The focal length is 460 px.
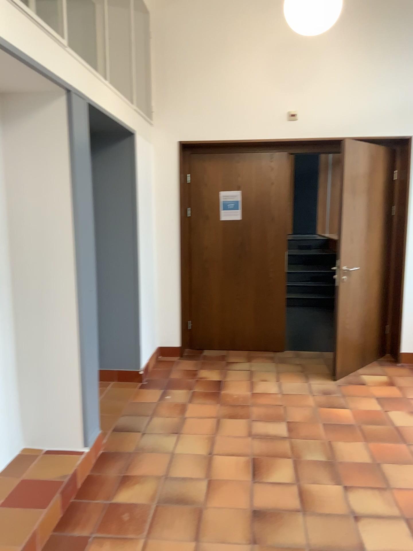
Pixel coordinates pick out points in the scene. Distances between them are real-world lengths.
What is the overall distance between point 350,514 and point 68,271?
6.42 feet

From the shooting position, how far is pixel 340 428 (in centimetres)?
319

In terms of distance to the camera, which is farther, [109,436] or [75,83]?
[109,436]

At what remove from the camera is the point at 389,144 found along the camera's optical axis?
4238mm

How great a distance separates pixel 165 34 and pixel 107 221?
194 cm

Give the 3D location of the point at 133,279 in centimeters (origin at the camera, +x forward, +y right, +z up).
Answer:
(403, -64, -9)

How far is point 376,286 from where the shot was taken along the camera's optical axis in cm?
444

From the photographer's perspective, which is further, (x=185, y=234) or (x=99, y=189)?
(x=185, y=234)

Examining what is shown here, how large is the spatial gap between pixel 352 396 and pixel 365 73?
9.58 ft

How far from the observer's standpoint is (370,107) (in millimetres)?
4289

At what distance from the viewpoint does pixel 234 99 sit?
440cm

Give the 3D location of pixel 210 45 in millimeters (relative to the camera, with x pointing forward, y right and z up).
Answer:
(4352, 49, 2132)

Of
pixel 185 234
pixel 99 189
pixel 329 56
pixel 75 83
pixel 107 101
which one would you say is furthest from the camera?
pixel 185 234

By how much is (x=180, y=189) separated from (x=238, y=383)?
205 cm

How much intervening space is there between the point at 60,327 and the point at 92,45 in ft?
9.73

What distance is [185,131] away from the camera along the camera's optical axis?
447 cm

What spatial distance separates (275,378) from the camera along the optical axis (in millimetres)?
4137

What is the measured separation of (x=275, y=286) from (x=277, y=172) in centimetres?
119

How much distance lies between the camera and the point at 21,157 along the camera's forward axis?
8.28 ft

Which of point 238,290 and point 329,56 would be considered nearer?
point 329,56

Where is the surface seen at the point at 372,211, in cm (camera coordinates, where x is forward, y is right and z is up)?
(422, 154, 54)

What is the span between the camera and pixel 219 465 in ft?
8.96

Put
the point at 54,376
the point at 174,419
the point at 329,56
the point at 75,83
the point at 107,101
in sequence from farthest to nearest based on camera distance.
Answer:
1. the point at 329,56
2. the point at 174,419
3. the point at 107,101
4. the point at 54,376
5. the point at 75,83
